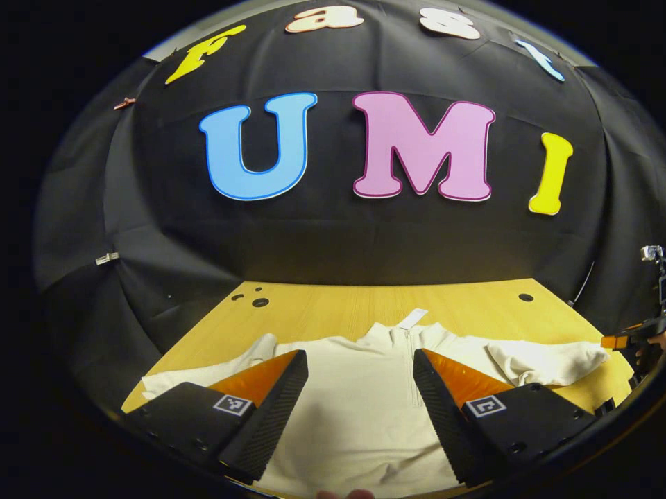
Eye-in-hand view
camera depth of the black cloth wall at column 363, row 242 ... 61.0 cm
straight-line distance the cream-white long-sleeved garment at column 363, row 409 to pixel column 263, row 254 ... 56.8 cm
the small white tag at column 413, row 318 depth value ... 49.5 cm
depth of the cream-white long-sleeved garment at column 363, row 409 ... 24.4 cm
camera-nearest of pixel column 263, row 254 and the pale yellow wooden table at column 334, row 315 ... the pale yellow wooden table at column 334, row 315
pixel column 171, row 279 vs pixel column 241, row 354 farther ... pixel column 171, row 279
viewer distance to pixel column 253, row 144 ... 49.4 cm
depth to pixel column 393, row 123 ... 42.3 cm
